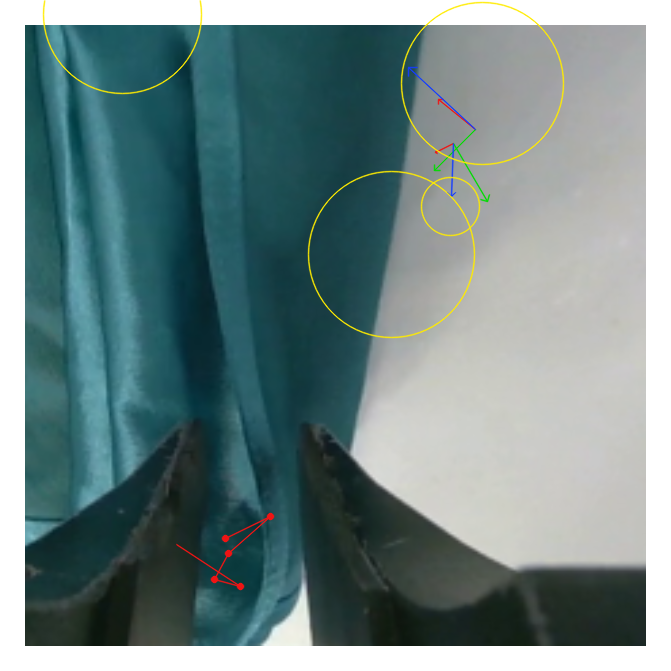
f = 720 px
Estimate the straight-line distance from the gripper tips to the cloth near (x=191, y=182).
52 mm
